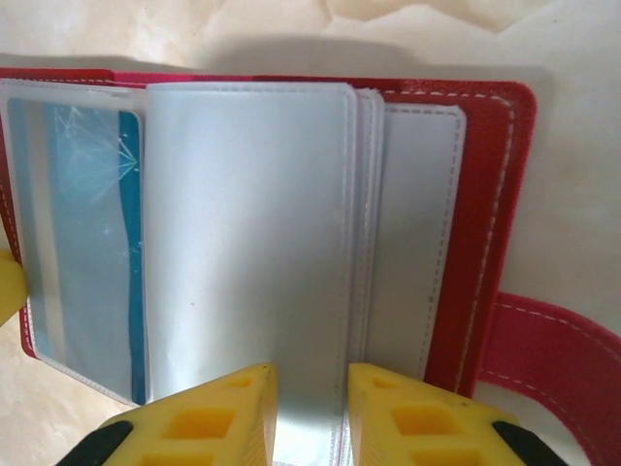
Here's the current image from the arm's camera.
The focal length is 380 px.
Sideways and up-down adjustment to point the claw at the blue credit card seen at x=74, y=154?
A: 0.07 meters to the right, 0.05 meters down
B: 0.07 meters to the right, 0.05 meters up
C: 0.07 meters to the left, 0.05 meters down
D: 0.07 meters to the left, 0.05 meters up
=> D
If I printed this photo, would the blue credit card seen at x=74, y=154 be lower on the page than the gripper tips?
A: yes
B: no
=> B
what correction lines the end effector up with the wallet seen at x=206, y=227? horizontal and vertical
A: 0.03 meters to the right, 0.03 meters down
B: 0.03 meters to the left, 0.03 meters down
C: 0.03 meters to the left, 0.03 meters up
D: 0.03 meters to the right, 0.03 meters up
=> C
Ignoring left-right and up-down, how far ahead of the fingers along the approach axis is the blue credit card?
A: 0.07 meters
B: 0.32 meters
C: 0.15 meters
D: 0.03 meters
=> D
